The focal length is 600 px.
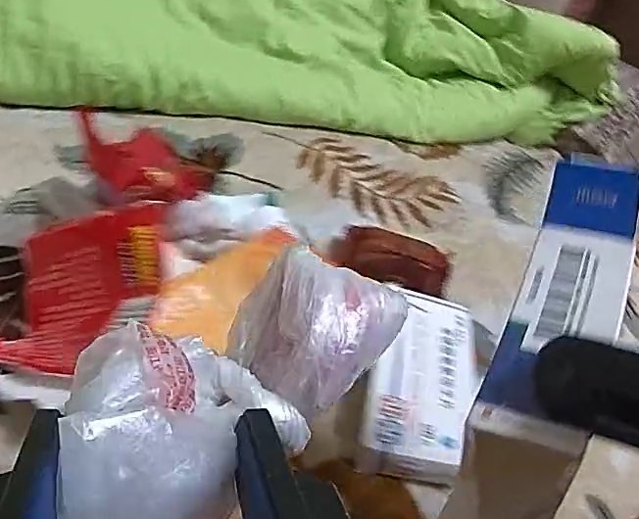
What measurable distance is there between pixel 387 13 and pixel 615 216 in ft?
1.979

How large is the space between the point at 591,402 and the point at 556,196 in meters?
0.080

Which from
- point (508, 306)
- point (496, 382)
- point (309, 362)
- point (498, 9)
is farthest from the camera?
point (498, 9)

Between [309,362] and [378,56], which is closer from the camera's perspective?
[309,362]

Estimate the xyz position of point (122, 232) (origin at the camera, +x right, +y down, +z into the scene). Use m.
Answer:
(-0.073, -0.010, 0.215)

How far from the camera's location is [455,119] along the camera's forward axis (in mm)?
665

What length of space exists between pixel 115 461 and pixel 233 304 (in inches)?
5.43

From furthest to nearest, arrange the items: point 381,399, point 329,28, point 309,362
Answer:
point 329,28
point 381,399
point 309,362

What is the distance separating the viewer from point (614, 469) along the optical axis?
0.944 ft

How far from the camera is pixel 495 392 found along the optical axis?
16.1 cm

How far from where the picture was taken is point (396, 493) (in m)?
0.236

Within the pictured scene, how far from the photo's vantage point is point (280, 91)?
21.37 inches

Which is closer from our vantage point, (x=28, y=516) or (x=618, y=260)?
(x=28, y=516)

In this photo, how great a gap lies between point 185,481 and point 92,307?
129 mm

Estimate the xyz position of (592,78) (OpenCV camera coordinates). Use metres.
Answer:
(0.391, -0.241, 0.750)

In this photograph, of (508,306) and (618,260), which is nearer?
(618,260)

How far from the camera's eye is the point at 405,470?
24.0cm

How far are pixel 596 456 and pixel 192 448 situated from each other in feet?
0.876

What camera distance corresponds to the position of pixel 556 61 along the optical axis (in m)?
0.727

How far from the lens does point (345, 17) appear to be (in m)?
0.673

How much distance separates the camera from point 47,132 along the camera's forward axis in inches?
16.26

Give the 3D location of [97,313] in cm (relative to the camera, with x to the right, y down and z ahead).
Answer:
(-8.2, 2.0, 21.3)

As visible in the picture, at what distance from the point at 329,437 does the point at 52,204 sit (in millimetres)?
163
